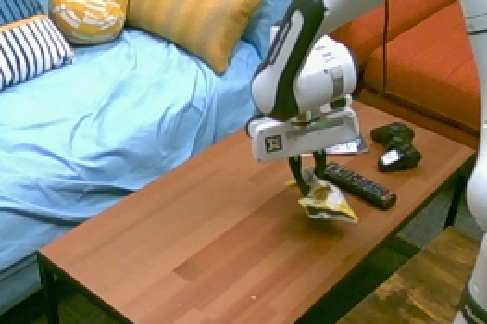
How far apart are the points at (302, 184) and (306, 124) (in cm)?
13.2
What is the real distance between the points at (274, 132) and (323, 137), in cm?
9.2
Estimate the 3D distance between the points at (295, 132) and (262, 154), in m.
0.07
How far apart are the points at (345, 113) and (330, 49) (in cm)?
17.1
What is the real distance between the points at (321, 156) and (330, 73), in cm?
24.1
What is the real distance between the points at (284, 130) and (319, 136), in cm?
6.8
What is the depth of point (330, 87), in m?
1.16
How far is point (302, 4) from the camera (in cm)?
103.2
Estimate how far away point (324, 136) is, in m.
1.34
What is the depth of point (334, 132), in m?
1.34
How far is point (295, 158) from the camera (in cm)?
135.6
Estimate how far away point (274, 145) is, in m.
1.33
